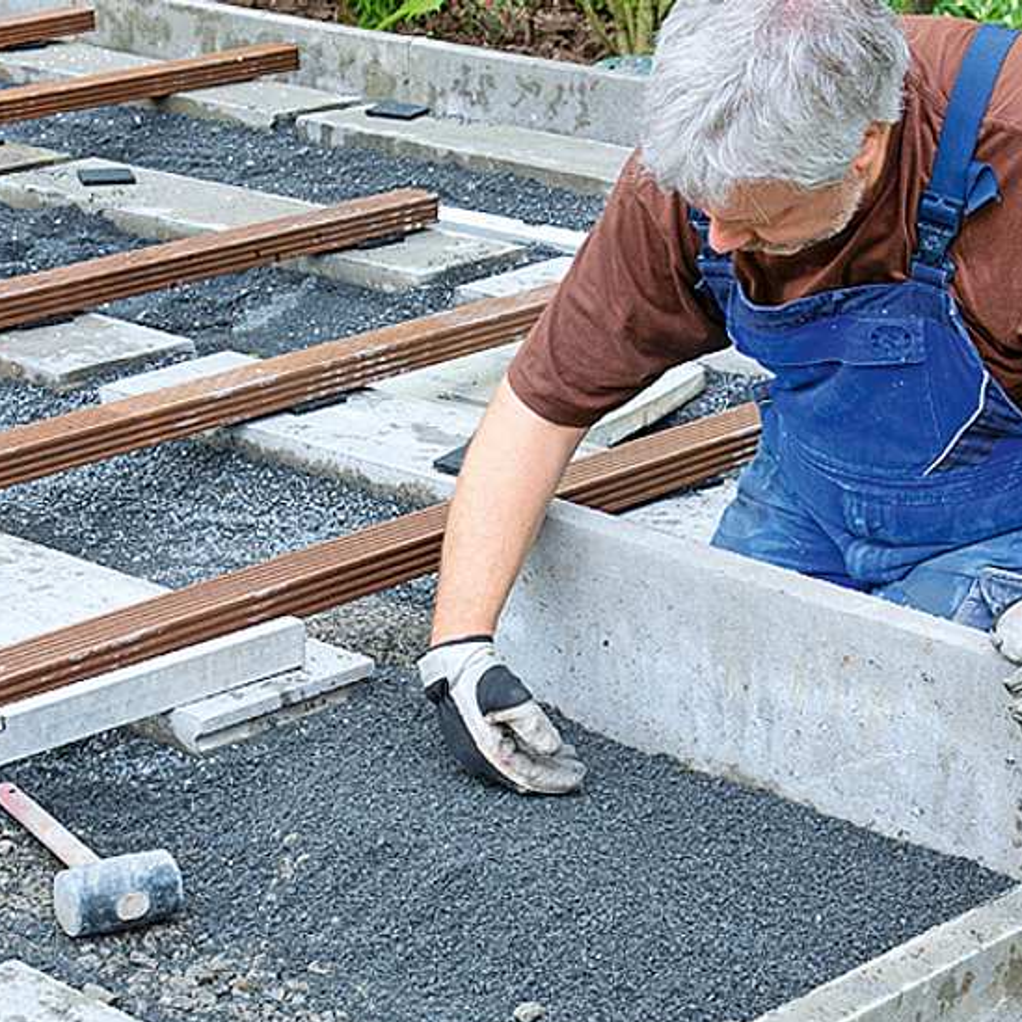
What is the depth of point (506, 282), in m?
6.449
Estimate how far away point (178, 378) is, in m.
5.750
